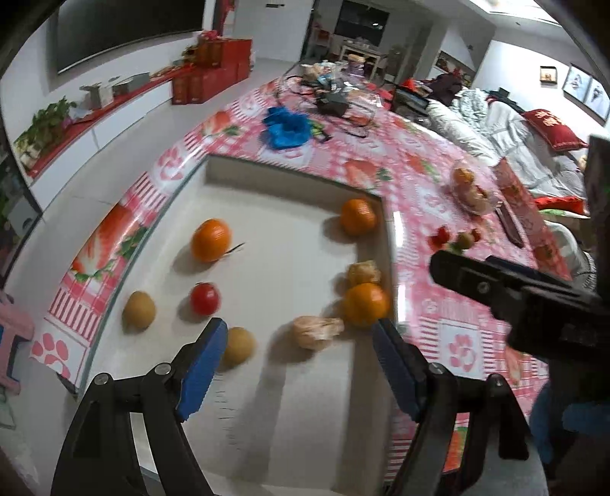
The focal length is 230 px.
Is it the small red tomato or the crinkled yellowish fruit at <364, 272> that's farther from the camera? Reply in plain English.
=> My answer is the crinkled yellowish fruit.
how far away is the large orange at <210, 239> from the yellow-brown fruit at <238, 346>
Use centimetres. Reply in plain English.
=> It comes to 8.3 centimetres.
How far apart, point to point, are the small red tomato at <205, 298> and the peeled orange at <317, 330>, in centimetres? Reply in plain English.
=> Roughly 8.0 centimetres in a straight line.
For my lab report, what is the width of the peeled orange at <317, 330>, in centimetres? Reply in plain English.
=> About 3.0 centimetres, judging by the image.
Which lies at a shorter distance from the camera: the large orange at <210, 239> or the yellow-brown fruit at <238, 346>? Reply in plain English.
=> The yellow-brown fruit is closer.
